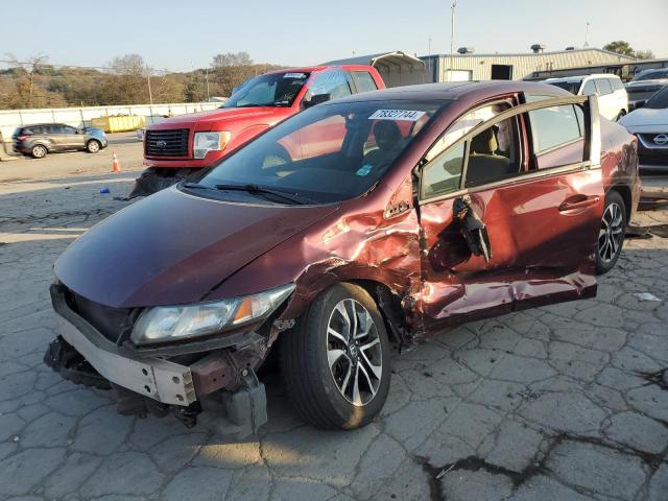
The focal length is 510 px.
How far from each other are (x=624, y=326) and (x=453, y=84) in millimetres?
2081

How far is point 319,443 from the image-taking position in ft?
8.20

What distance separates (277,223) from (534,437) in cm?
161

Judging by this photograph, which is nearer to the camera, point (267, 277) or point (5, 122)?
point (267, 277)

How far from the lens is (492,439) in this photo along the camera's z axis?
97.2 inches

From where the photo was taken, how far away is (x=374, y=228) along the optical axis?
2555mm

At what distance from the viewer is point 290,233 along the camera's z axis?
237 centimetres

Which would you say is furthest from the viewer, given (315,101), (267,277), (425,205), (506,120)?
(315,101)

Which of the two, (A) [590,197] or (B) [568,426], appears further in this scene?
(A) [590,197]

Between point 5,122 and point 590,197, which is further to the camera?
point 5,122

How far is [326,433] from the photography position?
8.39 feet

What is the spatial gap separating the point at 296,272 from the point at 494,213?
1392 mm

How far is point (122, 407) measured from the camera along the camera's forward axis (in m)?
2.24

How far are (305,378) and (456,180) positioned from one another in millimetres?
1430

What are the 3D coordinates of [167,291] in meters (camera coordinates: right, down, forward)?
(-0.69, 0.17, 2.14)

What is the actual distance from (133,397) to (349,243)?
1178mm

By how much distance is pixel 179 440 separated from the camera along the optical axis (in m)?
2.60

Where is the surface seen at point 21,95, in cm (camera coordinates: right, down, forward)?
(-3085, -1530, 5062)

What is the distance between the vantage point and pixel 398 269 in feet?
8.63

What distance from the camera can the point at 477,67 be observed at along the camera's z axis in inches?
1403

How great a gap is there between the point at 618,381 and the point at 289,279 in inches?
80.1

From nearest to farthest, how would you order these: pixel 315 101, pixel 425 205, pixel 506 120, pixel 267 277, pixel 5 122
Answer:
1. pixel 267 277
2. pixel 425 205
3. pixel 506 120
4. pixel 315 101
5. pixel 5 122

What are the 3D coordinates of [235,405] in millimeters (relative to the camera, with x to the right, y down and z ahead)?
(-406, 638, 2111)
